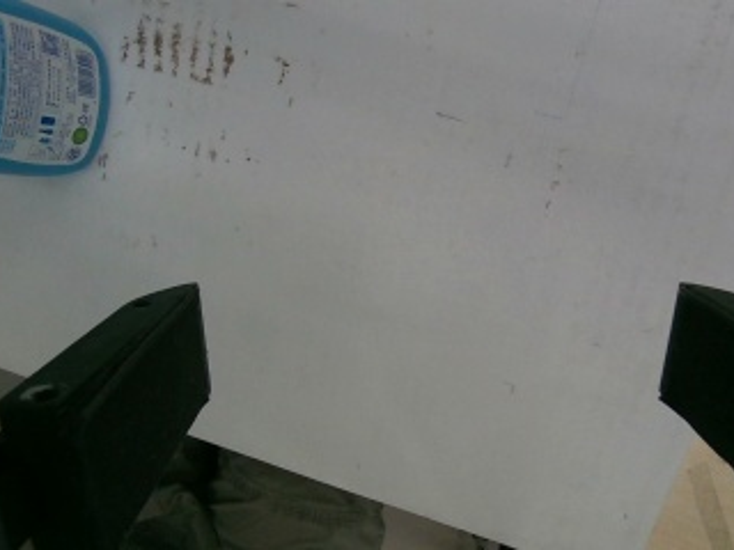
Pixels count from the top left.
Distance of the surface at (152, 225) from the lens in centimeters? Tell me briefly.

I'd estimate 31.7cm.

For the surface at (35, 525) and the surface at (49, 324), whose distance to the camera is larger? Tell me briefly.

I'd go with the surface at (49, 324).

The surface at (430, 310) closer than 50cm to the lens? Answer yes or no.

Yes

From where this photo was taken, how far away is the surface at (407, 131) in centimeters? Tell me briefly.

27.4cm, roughly.

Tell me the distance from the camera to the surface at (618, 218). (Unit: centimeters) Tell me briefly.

Roughly 25.8cm from the viewpoint.

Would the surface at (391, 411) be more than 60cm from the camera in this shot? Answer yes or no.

No

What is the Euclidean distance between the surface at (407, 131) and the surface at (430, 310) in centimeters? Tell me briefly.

That's roughly 10.2cm.

